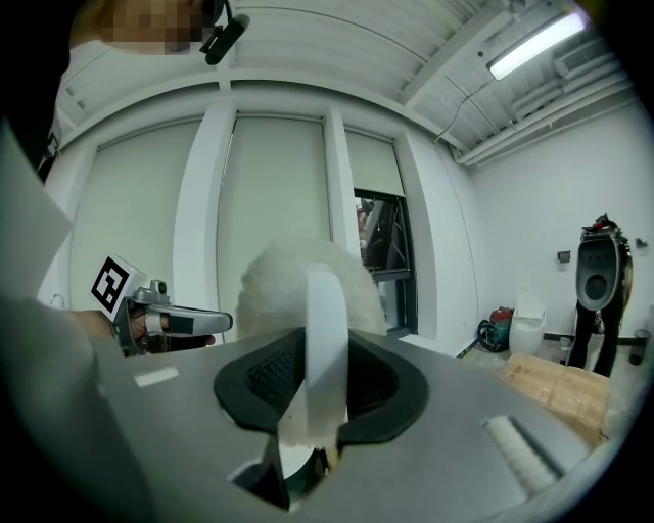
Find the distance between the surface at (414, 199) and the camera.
52.8 in
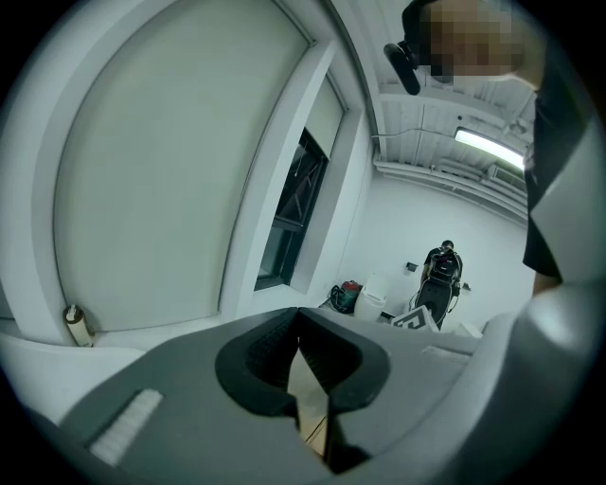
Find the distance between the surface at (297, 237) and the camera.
59.2 in
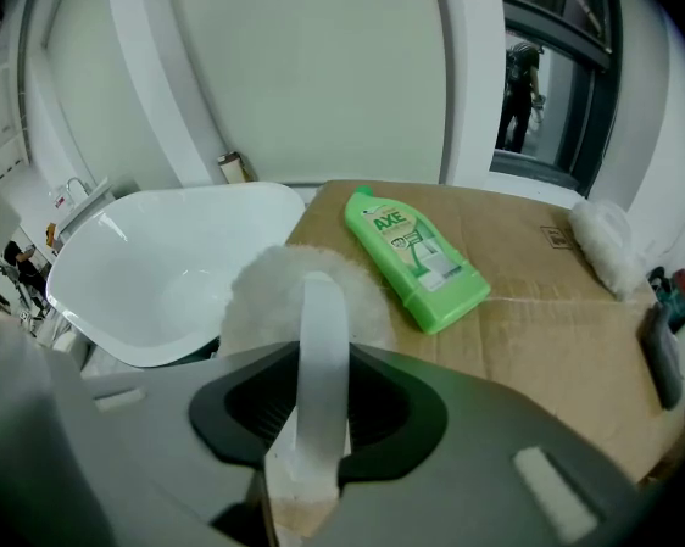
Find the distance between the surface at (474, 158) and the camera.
14.2 in
